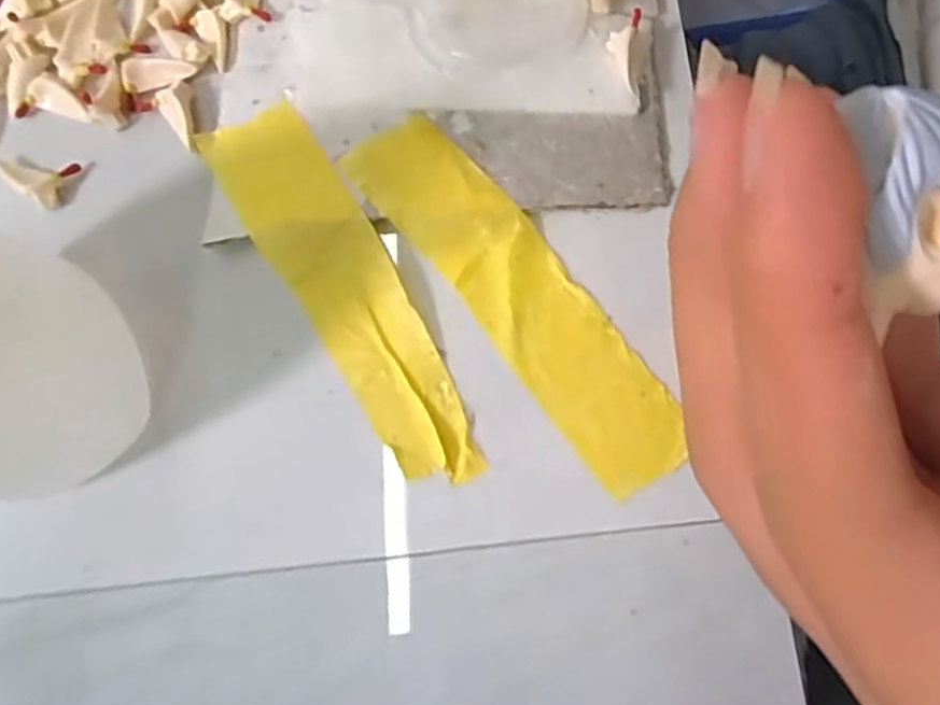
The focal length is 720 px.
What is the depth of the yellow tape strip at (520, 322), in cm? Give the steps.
Endpoints: (382, 131), (669, 474)
Real span: about 8.5 cm
Span in the image = sqrt((669 - 382)^2 + (474 - 131)^2) = 447 px
Depth = focal length * real span / span in the image = 720 * 8.5 / 447 = 13.7 cm
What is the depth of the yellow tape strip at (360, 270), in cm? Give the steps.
Endpoints: (241, 123), (461, 482)
Real span: about 7.9 cm
Span in the image = sqrt((461 - 241)^2 + (482 - 123)^2) = 421 px
Depth = focal length * real span / span in the image = 720 * 7.9 / 421 = 13.5 cm
